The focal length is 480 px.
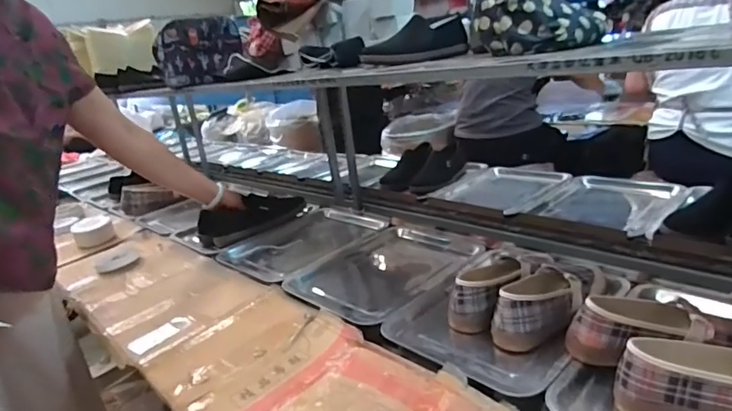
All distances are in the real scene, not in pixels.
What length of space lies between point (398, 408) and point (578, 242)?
24.74 inches

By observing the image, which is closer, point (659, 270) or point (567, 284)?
point (567, 284)

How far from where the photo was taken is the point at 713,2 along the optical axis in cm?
151.9

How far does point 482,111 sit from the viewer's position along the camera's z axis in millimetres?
2196

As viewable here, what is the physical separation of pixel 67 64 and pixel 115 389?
90.3 centimetres

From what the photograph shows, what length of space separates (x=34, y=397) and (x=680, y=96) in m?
2.027

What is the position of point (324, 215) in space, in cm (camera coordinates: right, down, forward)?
(-11.8, 2.8, 139.0)

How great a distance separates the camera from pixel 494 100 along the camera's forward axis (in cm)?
214.1

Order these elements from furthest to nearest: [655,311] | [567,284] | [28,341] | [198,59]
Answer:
1. [198,59]
2. [28,341]
3. [567,284]
4. [655,311]

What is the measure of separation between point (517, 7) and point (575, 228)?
0.507m

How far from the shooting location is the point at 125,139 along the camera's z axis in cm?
110.4

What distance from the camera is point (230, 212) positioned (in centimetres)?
131.0

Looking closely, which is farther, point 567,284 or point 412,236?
point 412,236

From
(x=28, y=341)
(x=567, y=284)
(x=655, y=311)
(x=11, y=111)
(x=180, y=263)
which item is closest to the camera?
(x=655, y=311)

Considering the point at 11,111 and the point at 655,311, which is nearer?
the point at 655,311

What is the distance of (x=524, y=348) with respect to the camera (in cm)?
68.9

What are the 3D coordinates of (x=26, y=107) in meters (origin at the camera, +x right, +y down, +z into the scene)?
(-0.638, -0.184, 0.907)

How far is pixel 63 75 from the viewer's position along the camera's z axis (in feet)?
3.309

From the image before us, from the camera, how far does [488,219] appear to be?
122.1 cm

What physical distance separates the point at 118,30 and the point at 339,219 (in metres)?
1.400

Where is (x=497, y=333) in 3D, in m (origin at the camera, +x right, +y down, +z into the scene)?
(0.190, 0.186, 0.700)

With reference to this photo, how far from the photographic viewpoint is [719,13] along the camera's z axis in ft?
4.897

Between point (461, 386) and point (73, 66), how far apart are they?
39.43 inches
